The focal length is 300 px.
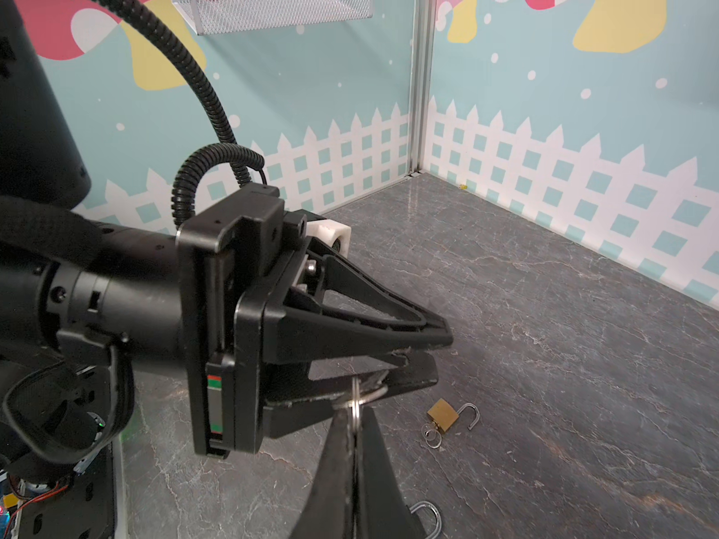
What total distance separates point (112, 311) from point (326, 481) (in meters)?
0.10

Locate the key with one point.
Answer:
(356, 396)

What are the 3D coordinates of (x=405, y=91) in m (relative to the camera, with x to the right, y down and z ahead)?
(0.110, -0.404, 0.720)

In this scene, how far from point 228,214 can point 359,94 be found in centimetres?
64.9

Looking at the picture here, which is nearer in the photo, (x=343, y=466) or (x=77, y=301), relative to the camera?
(x=343, y=466)

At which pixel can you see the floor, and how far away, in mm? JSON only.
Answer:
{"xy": [585, 327], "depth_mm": 415}

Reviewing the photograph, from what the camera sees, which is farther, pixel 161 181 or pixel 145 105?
pixel 161 181

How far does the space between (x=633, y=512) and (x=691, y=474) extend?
0.07 m

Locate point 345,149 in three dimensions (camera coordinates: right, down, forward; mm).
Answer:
(-34, -264, 699)

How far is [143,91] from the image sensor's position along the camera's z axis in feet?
1.45

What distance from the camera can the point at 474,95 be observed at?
0.64 metres

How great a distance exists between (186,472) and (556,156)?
0.71m

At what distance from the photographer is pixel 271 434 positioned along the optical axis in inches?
4.68

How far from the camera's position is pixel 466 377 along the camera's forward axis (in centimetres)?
37.3

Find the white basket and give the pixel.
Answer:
[280, 14]

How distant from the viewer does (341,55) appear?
1.926 feet

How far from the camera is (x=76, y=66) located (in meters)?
0.39

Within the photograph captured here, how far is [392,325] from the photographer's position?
124mm

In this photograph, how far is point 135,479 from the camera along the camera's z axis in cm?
30.8

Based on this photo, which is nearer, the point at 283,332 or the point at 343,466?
the point at 343,466
